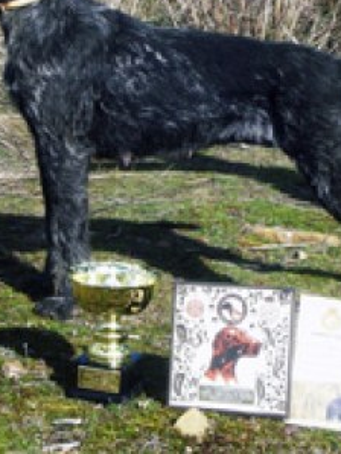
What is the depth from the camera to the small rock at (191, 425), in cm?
388.3
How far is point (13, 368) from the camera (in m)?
4.36
